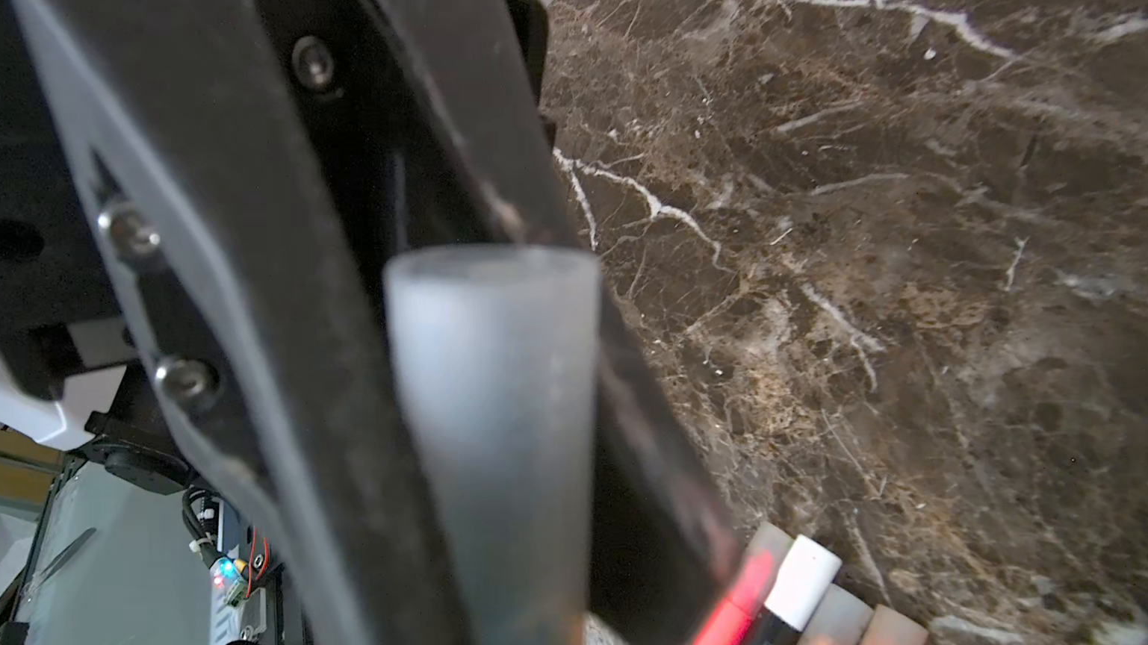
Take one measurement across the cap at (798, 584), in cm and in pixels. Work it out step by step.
Real span ~ 3.1 cm
Endpoints: (779, 617), (821, 546)
Span in the image = sqrt((821 - 779)**2 + (617 - 546)**2) = 82 px
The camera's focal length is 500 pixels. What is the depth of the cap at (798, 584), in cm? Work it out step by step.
Distance = focal length * real span / span in the image = 500 * 3.1 / 82 = 18.9 cm
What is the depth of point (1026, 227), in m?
0.214
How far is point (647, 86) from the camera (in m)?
0.385
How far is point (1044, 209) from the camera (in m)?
0.213
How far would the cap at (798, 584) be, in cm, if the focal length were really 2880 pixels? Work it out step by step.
Distance = focal length * real span / span in the image = 2880 * 3.1 / 82 = 108.9 cm
